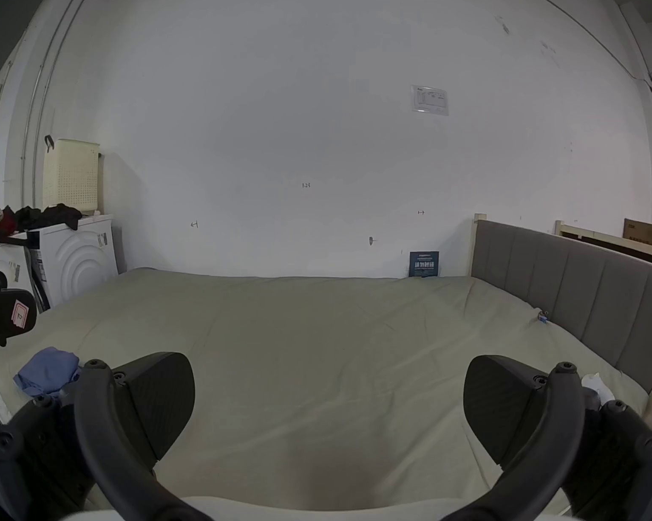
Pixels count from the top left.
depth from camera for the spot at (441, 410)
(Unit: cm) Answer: 39.4 cm
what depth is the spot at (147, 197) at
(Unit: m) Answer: 1.179 m
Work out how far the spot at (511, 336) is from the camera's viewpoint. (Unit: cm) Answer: 56.6 cm
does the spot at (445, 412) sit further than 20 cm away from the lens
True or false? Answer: true
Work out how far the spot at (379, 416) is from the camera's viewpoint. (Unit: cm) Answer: 40.0 cm
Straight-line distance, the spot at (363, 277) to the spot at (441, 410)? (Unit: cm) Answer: 92.2 cm
